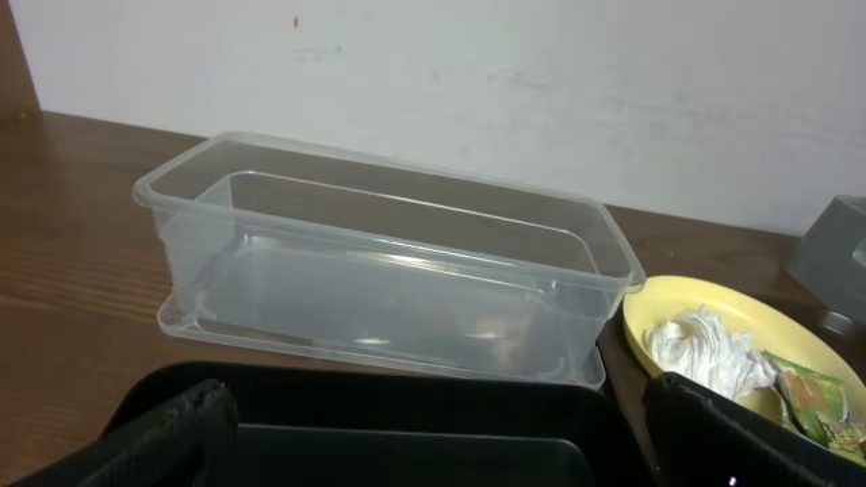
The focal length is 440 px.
Query: Am I supposed to move up or down in my camera frame to point at the black tray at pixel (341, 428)?
Result: down
Query: Please estimate the fingertips' distance from the round yellow plate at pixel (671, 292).
Result: 40.4cm
Query: Along the gripper's pointing direction, how far is the fingertip plane from the black tray?
Result: 11.7cm
Query: My fingers vs the black tray: how far apart, left to right?
Result: left by 5.6cm
